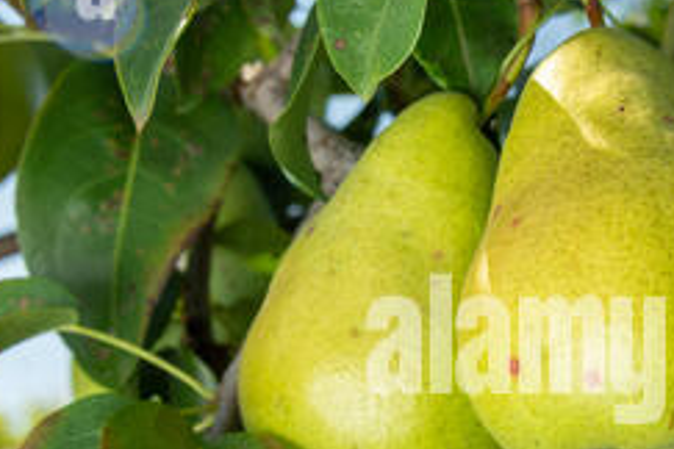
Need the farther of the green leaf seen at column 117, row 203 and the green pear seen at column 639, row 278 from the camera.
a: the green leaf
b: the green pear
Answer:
a
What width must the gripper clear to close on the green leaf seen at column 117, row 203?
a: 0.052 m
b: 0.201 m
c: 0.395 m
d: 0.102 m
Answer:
a
